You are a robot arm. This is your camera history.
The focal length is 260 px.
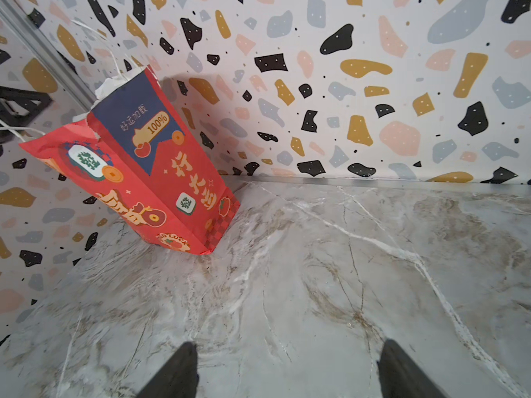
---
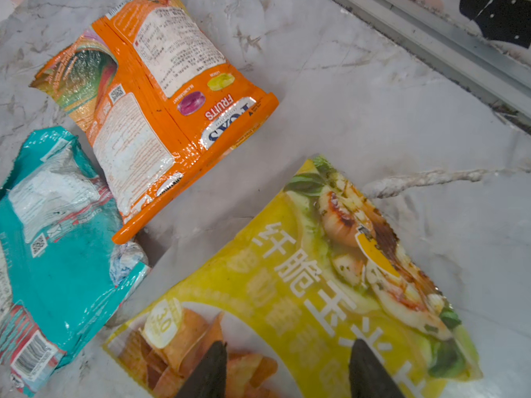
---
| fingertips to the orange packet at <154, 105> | left by 9 centimeters, up by 7 centimeters, forward by 11 centimeters |
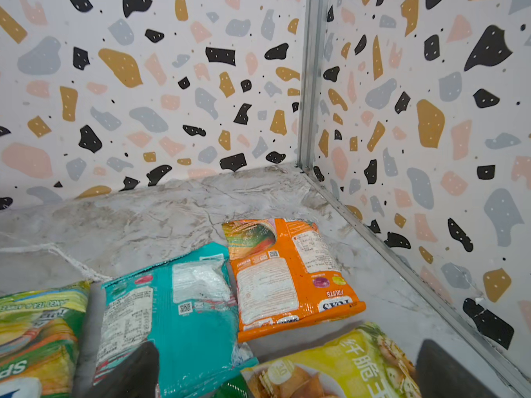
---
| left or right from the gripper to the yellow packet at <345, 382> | right |
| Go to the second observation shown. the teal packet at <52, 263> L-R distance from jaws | left by 16 centimeters |
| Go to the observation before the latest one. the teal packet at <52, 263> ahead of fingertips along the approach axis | 8 centimeters |
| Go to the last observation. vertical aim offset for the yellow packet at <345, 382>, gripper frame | down by 10 centimeters |
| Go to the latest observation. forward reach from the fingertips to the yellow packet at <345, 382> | 5 centimeters |
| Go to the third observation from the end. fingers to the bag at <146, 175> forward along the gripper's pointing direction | 27 centimeters |
